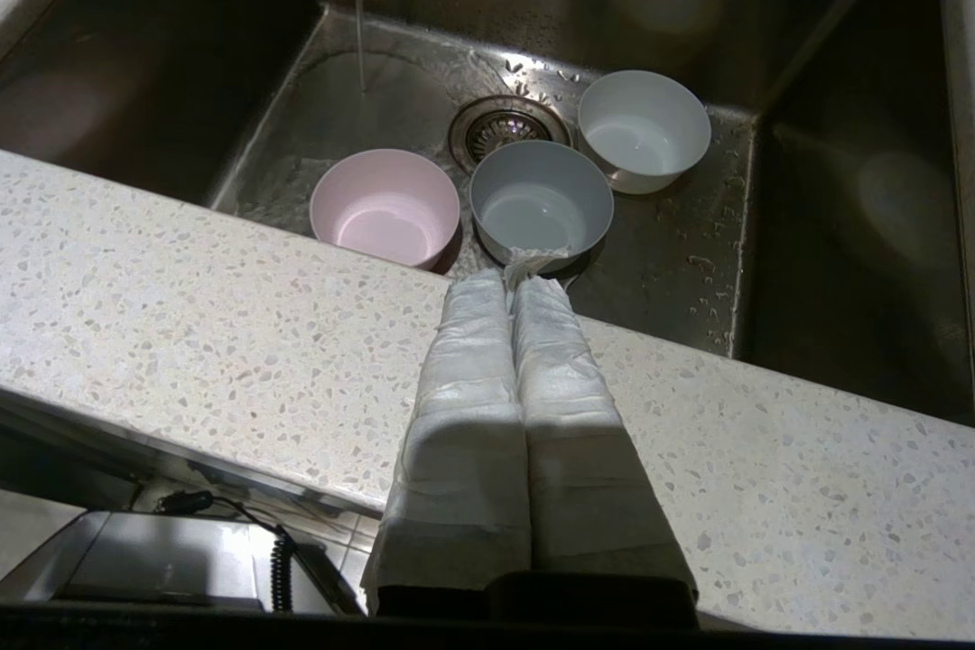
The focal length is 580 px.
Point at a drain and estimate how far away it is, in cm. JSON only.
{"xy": [500, 120], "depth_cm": 57.0}
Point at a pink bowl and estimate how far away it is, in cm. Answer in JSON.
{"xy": [384, 199], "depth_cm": 51.8}
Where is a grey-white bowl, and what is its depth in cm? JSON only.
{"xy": [540, 190], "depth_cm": 52.1}
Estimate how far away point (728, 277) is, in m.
0.492
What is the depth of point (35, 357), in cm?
23.2
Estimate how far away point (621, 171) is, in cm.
50.4
